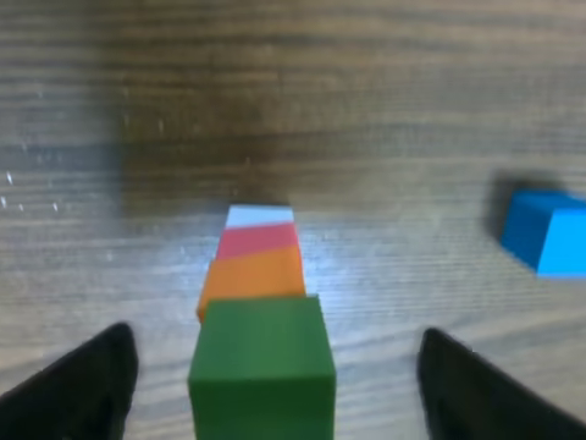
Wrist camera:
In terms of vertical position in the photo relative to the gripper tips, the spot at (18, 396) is further down.
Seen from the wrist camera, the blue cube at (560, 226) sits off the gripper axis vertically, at 0.4 centimetres up.
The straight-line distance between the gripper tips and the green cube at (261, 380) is 3.4 centimetres.
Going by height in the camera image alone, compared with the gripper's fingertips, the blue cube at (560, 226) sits higher.
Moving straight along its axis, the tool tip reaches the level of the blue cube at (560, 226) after 5.7 centimetres.
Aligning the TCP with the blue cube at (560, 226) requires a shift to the right.
